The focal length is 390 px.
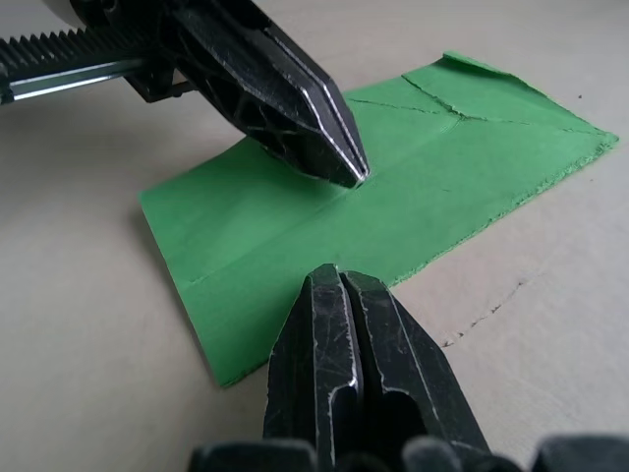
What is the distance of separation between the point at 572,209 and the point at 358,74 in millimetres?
112

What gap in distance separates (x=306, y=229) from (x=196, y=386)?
0.179 ft

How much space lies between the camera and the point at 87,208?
0.143 m

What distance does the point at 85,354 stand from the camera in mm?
107

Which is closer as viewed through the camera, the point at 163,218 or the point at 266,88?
the point at 266,88

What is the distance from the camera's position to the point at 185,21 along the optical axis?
110mm

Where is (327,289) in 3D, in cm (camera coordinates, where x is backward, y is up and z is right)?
(-7.9, -1.1, 0.3)

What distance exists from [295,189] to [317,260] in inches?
1.20

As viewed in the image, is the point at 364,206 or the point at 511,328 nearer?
the point at 511,328

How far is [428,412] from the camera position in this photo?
55 millimetres

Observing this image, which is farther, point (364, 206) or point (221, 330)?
point (364, 206)

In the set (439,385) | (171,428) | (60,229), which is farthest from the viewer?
(60,229)

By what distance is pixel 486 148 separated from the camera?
136 millimetres

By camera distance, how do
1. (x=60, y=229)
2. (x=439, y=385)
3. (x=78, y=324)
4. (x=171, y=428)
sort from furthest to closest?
(x=60, y=229) > (x=78, y=324) > (x=171, y=428) > (x=439, y=385)

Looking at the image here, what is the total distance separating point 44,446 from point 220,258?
6.2 cm

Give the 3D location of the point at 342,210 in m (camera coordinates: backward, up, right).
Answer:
(-0.125, 0.007, 0.009)

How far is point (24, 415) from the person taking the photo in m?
0.097

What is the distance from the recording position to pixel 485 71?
0.550 feet

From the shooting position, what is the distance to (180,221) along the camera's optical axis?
0.419 feet

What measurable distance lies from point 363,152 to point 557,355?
0.242ft

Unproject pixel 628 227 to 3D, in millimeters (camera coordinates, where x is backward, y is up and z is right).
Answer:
(-115, 2, 95)

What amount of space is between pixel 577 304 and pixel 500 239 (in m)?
0.026

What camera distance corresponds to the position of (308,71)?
0.112 meters
